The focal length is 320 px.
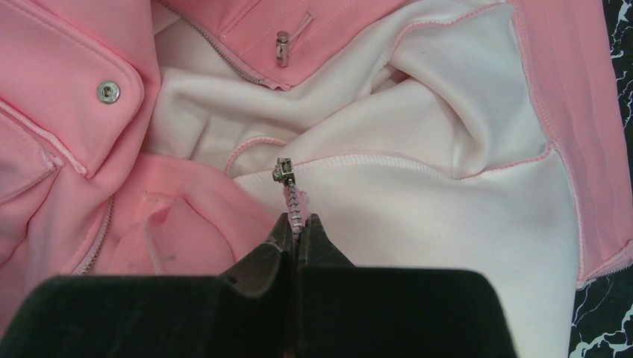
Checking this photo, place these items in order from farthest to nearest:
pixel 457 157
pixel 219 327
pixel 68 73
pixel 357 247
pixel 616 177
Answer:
pixel 616 177, pixel 457 157, pixel 357 247, pixel 68 73, pixel 219 327

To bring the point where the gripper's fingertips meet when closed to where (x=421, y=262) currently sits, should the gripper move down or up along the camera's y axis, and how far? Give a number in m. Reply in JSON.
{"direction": "down", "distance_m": 0.035}

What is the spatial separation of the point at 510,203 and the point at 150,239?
0.821 ft

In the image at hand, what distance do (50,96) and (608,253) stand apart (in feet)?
1.29

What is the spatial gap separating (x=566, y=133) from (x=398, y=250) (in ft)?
0.58

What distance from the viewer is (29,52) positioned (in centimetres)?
16.1

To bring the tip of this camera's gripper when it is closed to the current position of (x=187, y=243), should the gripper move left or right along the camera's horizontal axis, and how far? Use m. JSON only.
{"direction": "left", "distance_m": 0.077}

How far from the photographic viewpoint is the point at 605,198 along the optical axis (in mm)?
256

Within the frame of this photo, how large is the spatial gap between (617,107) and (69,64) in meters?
0.38

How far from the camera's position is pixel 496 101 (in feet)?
0.77

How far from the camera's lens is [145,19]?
0.17 m

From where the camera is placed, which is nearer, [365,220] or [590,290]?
[365,220]

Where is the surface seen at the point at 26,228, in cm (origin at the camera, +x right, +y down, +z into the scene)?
(-18.4, 2.9, 20.2)

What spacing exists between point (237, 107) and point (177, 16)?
0.08 m

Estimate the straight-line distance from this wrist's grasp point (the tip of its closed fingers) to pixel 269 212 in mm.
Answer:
63

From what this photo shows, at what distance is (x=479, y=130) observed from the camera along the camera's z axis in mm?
226

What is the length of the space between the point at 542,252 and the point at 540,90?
127 mm

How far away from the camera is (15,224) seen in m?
0.20

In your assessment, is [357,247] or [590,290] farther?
[590,290]

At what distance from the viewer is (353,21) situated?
0.707 feet

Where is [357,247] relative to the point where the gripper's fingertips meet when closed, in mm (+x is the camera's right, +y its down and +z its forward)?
(34, 24, 59)

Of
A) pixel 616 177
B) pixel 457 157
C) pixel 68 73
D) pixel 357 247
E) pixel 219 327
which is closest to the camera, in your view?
pixel 219 327

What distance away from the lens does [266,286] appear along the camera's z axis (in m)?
0.07

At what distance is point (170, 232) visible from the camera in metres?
0.21

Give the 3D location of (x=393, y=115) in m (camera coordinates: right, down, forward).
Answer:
(0.052, -0.045, 0.219)

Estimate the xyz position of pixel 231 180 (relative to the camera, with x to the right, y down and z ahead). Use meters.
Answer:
(-0.056, -0.001, 0.213)

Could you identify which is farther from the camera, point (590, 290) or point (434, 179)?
point (590, 290)
